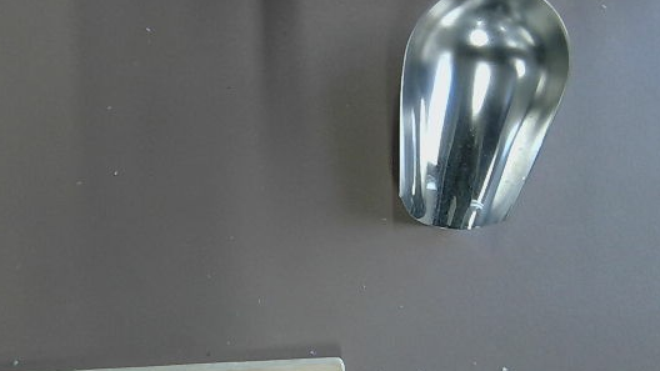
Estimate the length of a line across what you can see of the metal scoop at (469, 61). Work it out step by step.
Actual size ≈ 9.4 cm
Opposite edges: (405, 58), (567, 66)
Size in pixels = √((567 - 405)² + (66 - 58)²) = 162 px
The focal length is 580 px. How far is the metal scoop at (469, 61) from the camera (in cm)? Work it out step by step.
Distance from the camera = focal length · actual size / size in pixels = 580 · 9.4 / 162 = 33.7 cm
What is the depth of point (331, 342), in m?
0.37
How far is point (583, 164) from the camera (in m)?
0.38
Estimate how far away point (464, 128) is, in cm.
35.2
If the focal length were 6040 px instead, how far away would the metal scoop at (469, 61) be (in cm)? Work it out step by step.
Distance from the camera = focal length · actual size / size in pixels = 6040 · 9.4 / 162 = 350.5 cm
